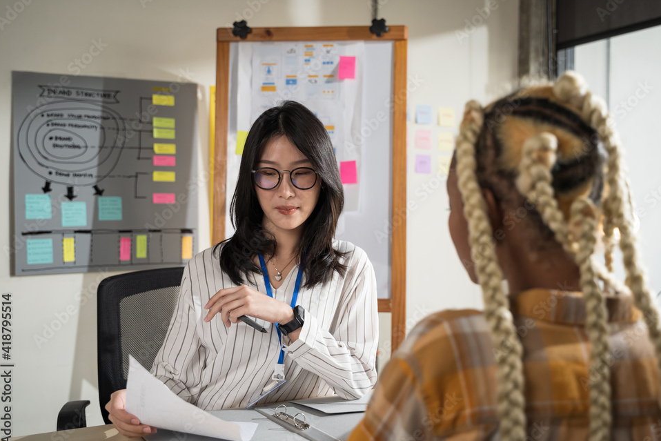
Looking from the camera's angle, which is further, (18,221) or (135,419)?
(18,221)

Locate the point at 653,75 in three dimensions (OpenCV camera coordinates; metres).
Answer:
(1.56, -0.70, 2.51)

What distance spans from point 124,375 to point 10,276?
1.20 metres

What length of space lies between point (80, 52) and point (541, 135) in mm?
2517

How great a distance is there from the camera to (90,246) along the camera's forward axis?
2.55 meters

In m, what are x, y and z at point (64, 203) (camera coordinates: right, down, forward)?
(-1.27, -0.08, 2.49)

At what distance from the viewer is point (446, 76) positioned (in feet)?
9.98

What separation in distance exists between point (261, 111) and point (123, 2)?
36.5 inches

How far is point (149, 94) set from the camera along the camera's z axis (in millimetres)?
2618

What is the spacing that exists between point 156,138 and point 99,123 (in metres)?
0.27

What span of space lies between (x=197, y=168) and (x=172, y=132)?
0.21 metres

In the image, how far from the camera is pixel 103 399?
1.60m

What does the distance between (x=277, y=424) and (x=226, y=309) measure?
11.3 inches

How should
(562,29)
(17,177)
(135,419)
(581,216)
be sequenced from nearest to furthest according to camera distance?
(581,216), (135,419), (17,177), (562,29)

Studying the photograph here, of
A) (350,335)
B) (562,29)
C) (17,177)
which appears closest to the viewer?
(350,335)

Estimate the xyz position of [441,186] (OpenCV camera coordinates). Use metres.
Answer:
(0.66, -0.20, 3.09)

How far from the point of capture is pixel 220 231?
2.39m

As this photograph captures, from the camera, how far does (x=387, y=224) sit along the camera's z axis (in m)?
2.44

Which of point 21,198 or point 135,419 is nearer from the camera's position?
point 135,419

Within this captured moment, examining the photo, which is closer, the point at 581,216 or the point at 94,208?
the point at 581,216

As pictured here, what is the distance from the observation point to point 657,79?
249 cm

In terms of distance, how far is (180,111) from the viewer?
2.66m

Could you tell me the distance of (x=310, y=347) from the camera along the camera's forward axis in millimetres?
1318
